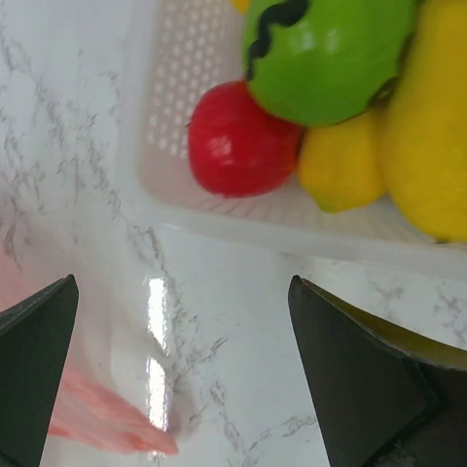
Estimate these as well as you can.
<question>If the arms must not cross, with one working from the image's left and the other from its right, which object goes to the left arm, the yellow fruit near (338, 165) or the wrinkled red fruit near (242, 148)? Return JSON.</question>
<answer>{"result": "the wrinkled red fruit"}</answer>
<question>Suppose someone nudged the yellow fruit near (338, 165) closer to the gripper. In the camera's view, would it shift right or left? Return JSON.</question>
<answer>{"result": "left"}</answer>
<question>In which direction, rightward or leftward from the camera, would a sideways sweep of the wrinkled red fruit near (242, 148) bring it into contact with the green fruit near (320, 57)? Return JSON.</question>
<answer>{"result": "rightward"}</answer>
